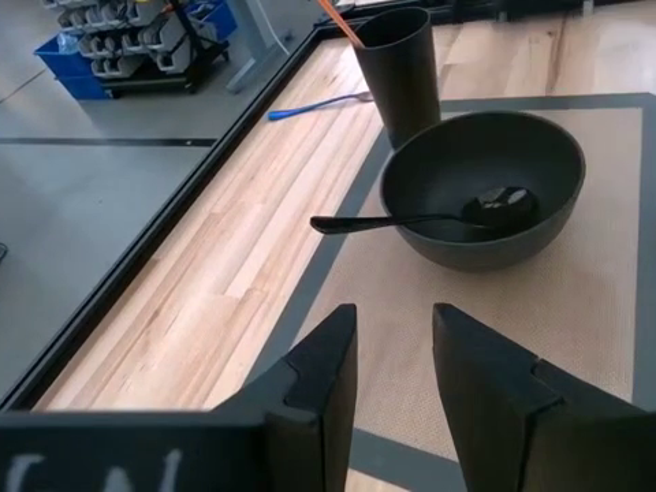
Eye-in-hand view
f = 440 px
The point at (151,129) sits 2.90 metres from the camera.
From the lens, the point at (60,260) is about 2.21 metres away.
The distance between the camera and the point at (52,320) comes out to 1.93 metres.
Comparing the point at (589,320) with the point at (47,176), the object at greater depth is the point at (47,176).
